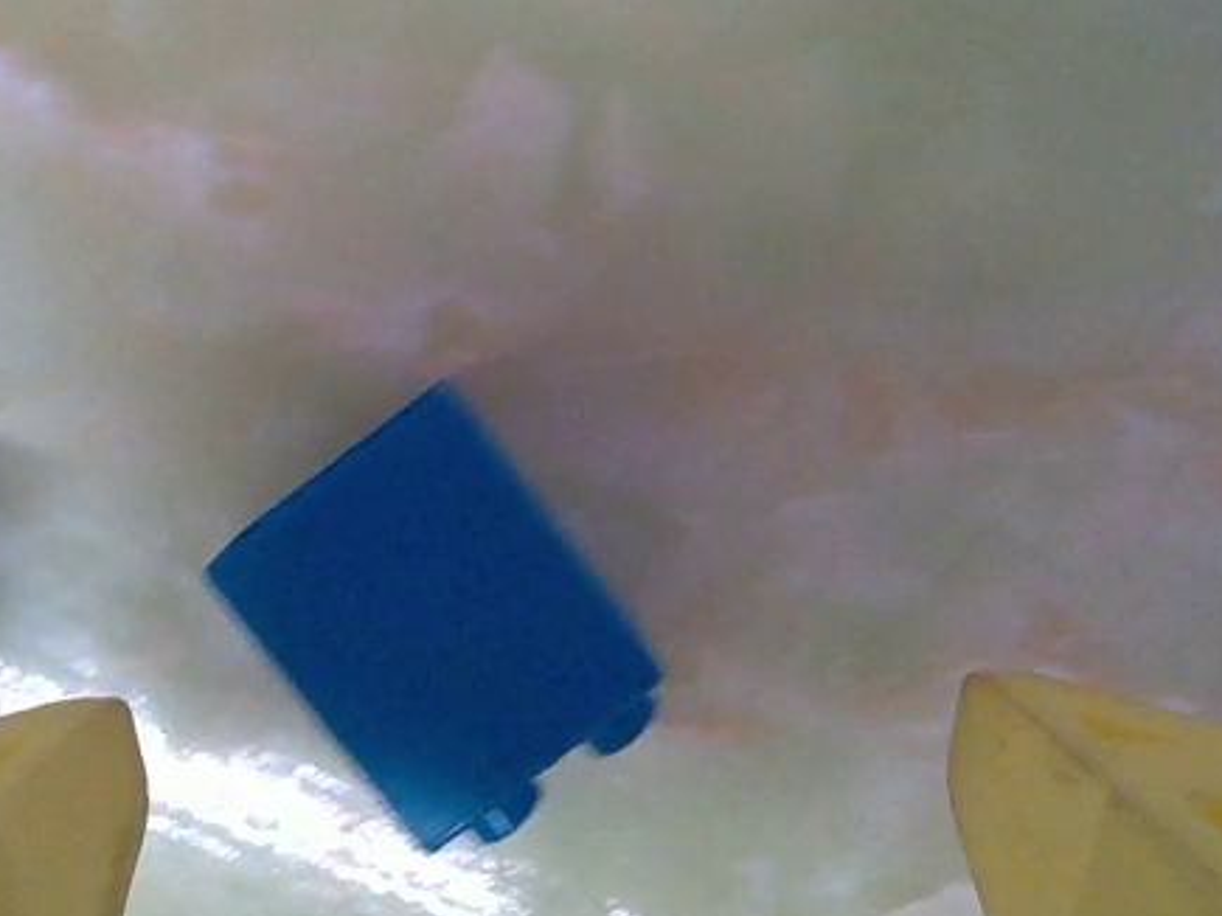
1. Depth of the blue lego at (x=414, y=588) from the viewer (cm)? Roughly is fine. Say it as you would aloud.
Eleven centimetres.
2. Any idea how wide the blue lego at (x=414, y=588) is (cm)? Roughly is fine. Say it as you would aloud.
Three centimetres.
